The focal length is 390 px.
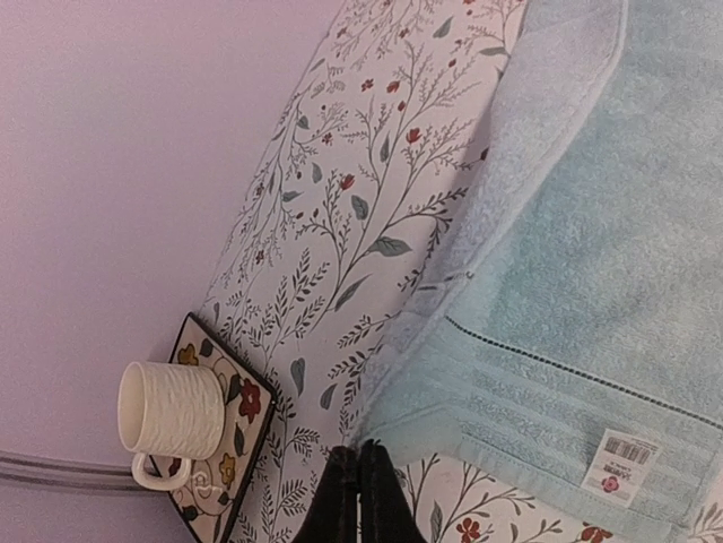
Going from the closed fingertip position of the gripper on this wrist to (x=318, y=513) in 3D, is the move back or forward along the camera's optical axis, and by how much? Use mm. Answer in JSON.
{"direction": "back", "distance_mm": 31}

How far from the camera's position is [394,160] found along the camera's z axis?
1.025ft

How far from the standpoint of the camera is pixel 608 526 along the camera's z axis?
0.138m

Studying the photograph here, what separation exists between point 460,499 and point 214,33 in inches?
19.92

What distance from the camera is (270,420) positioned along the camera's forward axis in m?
0.296

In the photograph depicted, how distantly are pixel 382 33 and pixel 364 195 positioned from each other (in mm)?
217

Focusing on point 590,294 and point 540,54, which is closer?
point 590,294

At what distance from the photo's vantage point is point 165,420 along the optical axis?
0.295 m

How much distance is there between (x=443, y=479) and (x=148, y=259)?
1.229 feet

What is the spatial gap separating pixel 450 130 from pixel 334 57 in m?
0.239

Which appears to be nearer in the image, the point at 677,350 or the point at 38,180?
the point at 677,350

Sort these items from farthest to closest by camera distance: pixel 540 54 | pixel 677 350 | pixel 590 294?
pixel 540 54 → pixel 590 294 → pixel 677 350

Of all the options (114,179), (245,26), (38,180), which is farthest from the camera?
(245,26)

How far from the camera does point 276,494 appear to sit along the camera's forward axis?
28.6 cm

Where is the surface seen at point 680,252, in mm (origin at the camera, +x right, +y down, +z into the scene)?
(172, -7, 156)

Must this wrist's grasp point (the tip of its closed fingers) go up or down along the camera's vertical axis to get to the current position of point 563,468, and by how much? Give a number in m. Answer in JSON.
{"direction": "down", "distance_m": 0.056}

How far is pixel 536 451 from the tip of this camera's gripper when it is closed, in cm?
13.8

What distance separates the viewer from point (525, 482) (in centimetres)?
17.5

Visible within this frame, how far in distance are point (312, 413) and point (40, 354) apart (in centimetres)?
32.0

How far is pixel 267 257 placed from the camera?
39.0cm

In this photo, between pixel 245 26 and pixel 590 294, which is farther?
pixel 245 26

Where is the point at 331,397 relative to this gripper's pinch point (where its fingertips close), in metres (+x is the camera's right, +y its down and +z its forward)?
(-0.020, 0.048, 0.188)

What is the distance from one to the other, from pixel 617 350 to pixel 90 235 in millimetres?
463

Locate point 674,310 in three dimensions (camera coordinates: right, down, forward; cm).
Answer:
(16.3, 2.3, 15.1)

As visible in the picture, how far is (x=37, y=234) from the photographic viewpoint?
302 mm

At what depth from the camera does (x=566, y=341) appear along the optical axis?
18.7 centimetres

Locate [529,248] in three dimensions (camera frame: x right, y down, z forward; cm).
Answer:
(10.1, -1.0, 21.3)
